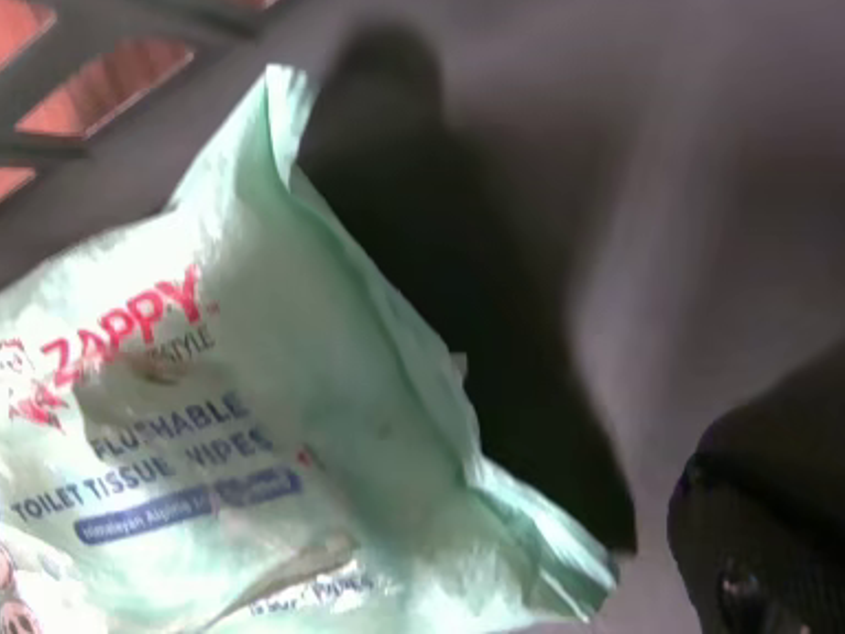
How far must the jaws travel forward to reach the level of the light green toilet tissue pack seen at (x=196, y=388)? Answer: around 0.9 cm
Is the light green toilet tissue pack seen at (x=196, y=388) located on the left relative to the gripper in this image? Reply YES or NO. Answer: YES
